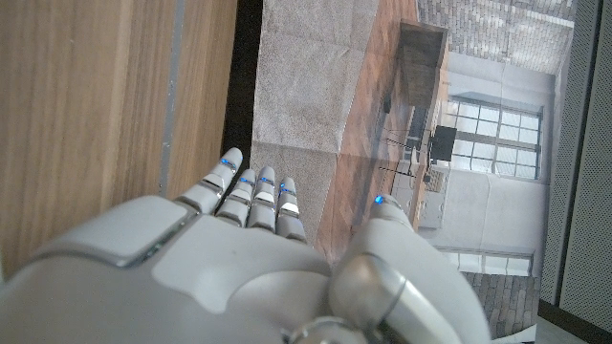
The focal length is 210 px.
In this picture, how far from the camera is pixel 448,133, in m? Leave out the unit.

0.518

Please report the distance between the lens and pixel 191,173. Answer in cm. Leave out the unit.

32.5

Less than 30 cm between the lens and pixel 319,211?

no

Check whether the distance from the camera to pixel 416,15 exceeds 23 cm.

yes

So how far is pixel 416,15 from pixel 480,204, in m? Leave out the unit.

0.454

